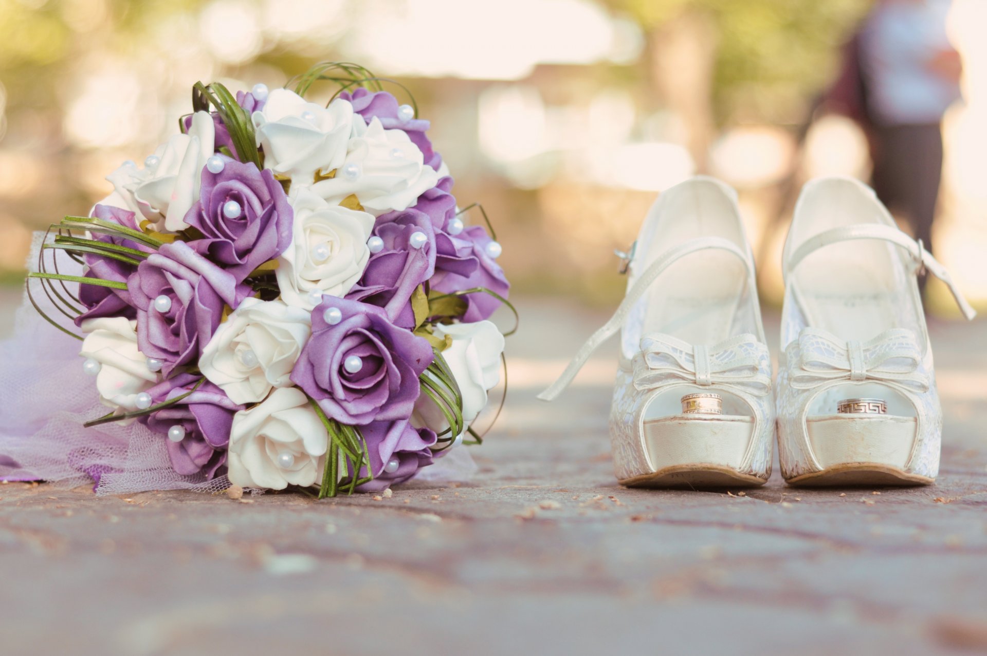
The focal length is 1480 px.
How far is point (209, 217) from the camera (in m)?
0.769
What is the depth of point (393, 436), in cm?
78.3
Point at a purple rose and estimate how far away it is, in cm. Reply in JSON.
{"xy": [361, 365], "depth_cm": 75.6}
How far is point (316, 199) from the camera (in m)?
0.779
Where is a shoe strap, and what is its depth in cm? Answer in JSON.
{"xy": [633, 300], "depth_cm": 85.8}
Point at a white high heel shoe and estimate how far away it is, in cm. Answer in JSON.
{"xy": [690, 349], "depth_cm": 81.8}
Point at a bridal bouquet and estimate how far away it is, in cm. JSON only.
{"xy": [284, 289], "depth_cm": 77.1}
